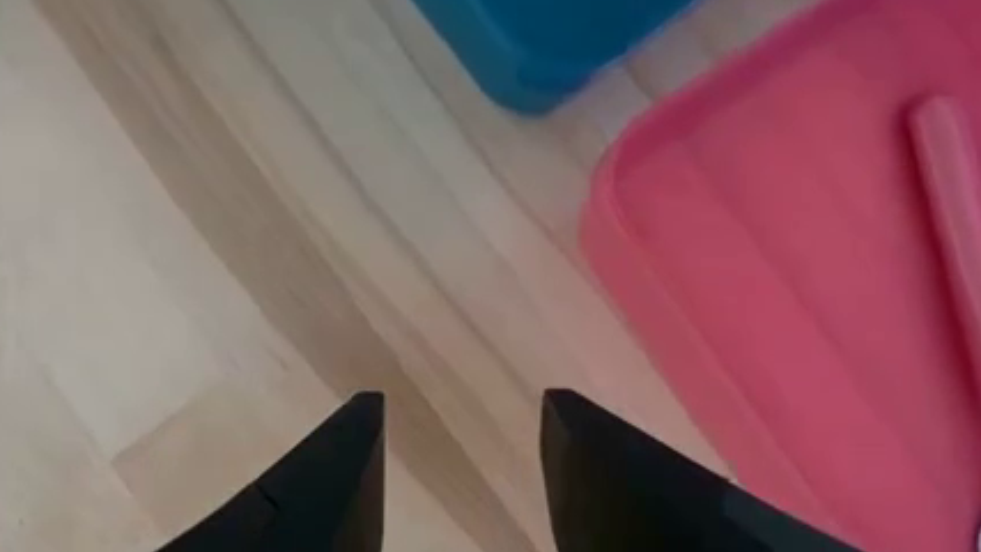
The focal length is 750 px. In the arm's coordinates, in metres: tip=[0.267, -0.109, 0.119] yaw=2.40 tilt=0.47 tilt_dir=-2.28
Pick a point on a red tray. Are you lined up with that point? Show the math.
Red tray: pixel (823, 274)
Spot straight below the gripper: (445, 392)
Offset right in the picture ≈ 0.122 m
Offset up in the picture ≈ 0.039 m
Picture right, in the arm's axes = (cos(yaw), sin(yaw)) = (cos(2.40), sin(2.40)) = (-0.737, 0.675)
Picture up, in the arm's axes = (-sin(yaw), cos(yaw)) = (-0.675, -0.737)
Move = offset right · picture right + offset up · picture up = 0.122 · (-0.737, 0.675) + 0.039 · (-0.675, -0.737) = (-0.116, 0.054) m
Target = tip + move = (0.267, -0.109) + (-0.116, 0.054) = (0.151, -0.055) m
Distance to move = √((-0.116)² + 0.054²) = 0.128 m
Lined up (within 0.02 m)? 0.128 ≥ 0.02, so no
